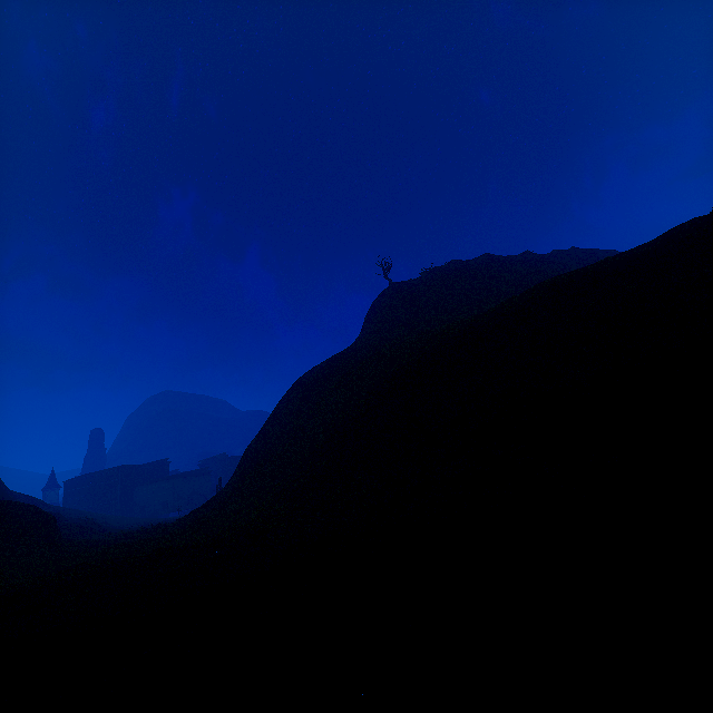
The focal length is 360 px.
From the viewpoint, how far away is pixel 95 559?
13438 millimetres

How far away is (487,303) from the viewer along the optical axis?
29219mm

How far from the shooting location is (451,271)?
126ft

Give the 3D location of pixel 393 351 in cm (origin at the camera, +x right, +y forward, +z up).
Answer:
(240, 2289, 32)

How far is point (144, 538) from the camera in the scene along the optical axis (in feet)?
67.3

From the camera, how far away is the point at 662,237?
1376 cm

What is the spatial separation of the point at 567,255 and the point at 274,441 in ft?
125

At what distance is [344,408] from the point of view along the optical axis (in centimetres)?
2019

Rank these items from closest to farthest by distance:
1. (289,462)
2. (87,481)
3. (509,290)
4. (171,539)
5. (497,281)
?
(171,539)
(289,462)
(509,290)
(497,281)
(87,481)

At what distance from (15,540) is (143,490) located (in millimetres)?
59057

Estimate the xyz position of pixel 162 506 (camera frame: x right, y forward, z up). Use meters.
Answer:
(-37.18, 68.19, -28.66)

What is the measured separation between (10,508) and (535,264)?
4667 centimetres

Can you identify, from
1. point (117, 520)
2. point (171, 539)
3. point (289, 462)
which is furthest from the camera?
point (117, 520)

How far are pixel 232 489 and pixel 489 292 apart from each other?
27.0m

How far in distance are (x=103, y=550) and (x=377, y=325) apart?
89.2 ft

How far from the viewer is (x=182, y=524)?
22344 mm

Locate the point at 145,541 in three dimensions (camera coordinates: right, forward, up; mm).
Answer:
(-10595, 17891, -9309)

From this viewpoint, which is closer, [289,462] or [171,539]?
[171,539]

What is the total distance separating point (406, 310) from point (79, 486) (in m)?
79.5

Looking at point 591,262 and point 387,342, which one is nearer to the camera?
point 387,342

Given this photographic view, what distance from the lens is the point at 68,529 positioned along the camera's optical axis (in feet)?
103

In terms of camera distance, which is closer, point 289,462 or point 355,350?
point 289,462

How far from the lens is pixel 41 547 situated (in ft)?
60.2
